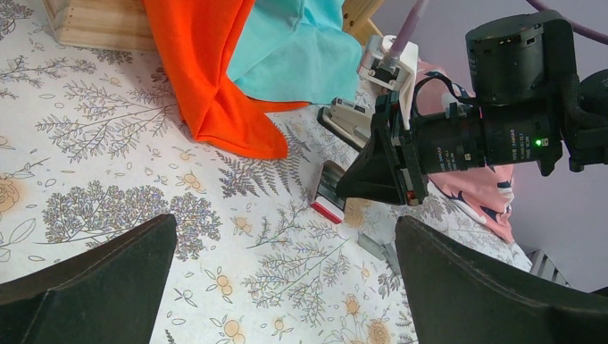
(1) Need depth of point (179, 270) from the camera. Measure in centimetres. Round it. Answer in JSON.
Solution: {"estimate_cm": 28}
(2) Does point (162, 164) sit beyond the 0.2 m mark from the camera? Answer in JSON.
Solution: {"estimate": true}
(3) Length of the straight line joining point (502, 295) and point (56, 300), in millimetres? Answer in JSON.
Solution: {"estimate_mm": 88}
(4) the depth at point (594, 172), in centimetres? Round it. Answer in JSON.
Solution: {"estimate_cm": 67}
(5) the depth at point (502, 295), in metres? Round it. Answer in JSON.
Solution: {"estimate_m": 0.08}
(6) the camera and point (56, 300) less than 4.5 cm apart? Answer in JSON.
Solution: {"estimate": false}
